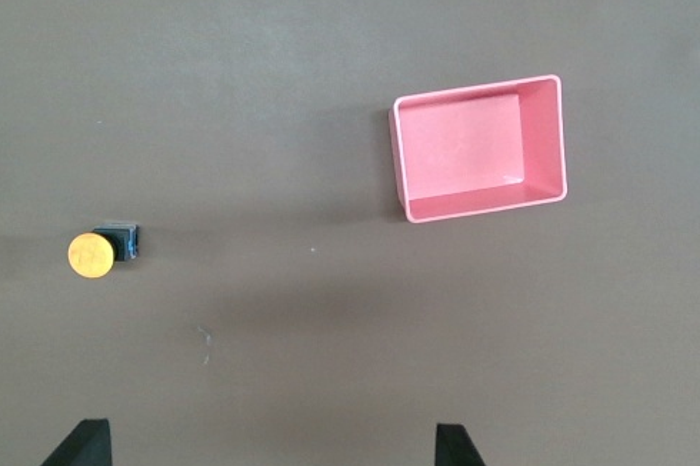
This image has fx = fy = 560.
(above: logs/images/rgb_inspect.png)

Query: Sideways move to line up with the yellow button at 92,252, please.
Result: left 176 mm
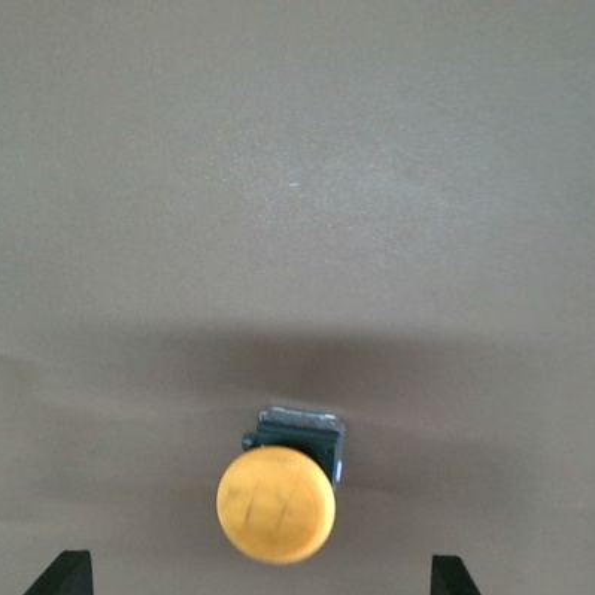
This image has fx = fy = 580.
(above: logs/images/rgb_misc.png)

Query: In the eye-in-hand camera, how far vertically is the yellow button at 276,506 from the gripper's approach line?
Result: up 10 mm
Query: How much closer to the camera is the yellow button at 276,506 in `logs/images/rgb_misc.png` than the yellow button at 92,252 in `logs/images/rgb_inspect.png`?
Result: 283 mm
